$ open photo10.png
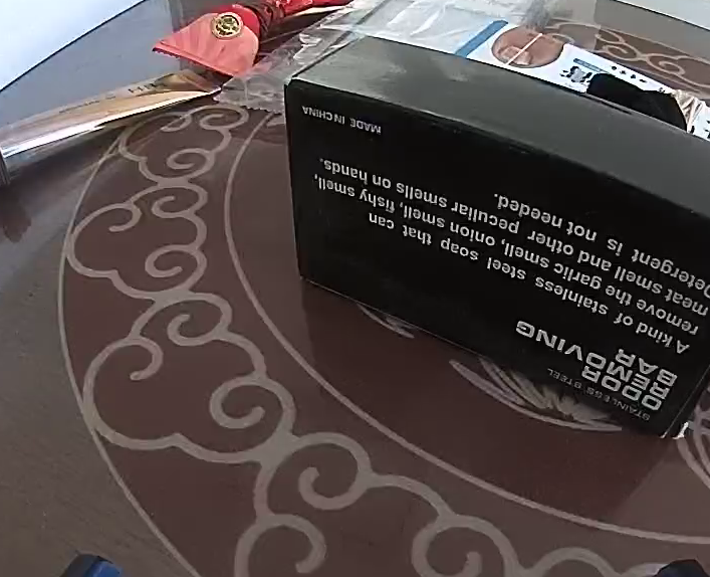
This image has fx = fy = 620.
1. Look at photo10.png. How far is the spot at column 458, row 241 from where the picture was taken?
From the lens, the spot at column 458, row 241 is about 5.0in away.
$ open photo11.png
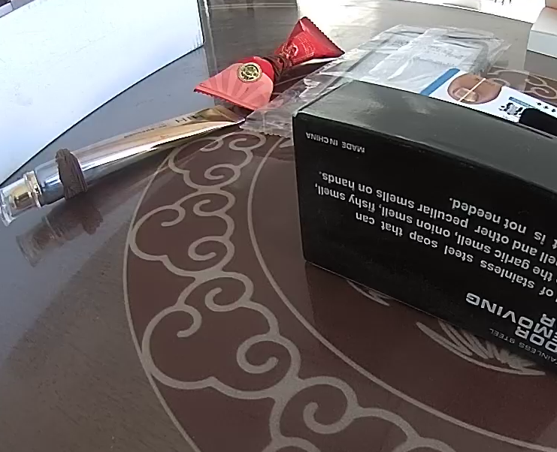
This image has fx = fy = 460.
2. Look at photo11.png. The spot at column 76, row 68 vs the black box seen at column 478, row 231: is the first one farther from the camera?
yes
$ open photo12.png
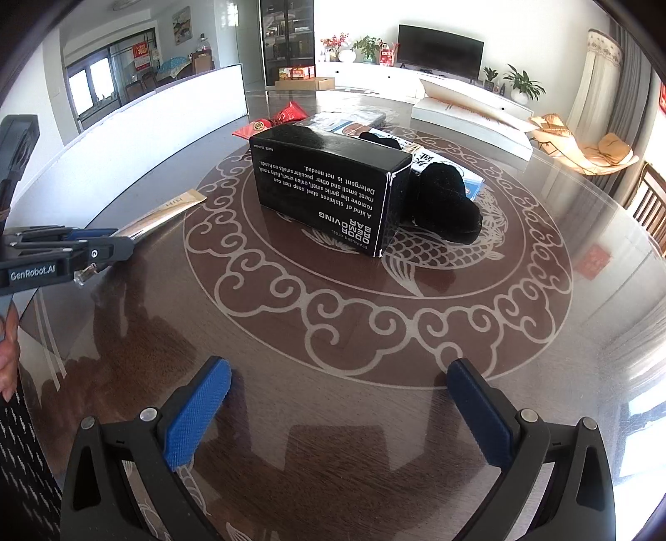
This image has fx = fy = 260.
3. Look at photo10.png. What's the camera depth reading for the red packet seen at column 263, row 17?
The estimated depth of the red packet seen at column 263, row 17 from the camera is 10.5in.
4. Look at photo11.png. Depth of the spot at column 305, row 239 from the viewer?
The camera depth at the spot at column 305, row 239 is 6.2in.
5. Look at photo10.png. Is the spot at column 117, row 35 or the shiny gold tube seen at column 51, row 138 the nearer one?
Between the spot at column 117, row 35 and the shiny gold tube seen at column 51, row 138, the one that comes first in depth is the shiny gold tube seen at column 51, row 138.
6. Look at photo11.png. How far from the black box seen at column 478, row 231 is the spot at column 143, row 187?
The segment joining the spot at column 143, row 187 and the black box seen at column 478, row 231 has a length of 6.6in.
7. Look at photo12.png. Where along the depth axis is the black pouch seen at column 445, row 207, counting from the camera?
The black pouch seen at column 445, row 207 sits 5.2in from the camera.
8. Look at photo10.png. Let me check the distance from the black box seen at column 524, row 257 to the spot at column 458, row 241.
Going straight from the black box seen at column 524, row 257 to the spot at column 458, row 241 covers 0.6in.
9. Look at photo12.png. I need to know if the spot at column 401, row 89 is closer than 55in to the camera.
no
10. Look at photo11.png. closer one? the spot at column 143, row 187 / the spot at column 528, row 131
Comparing how far the spot at column 143, row 187 and the spot at column 528, row 131 are from the camera, the nearer is the spot at column 528, row 131.
